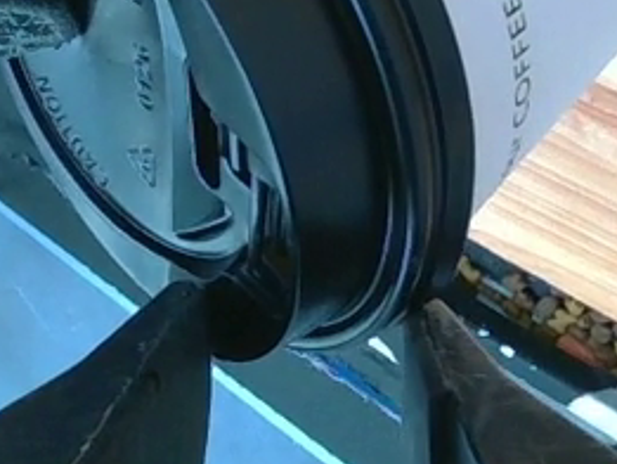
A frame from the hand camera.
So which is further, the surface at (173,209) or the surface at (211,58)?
Between the surface at (173,209) and the surface at (211,58), the more distant from the lens is the surface at (173,209).
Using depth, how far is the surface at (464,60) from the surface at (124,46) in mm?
The distance of the surface at (464,60) from the surface at (124,46) is about 47 mm.
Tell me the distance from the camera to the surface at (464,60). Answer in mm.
The distance between the lens and the surface at (464,60) is 118 mm.
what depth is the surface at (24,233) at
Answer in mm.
The camera sees the surface at (24,233) at a depth of 555 mm.
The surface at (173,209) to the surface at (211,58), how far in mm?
A straight line from the surface at (173,209) to the surface at (211,58) would be 38 mm long.
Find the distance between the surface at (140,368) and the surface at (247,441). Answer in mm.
The vector from the surface at (140,368) to the surface at (247,441) has a length of 388 mm.
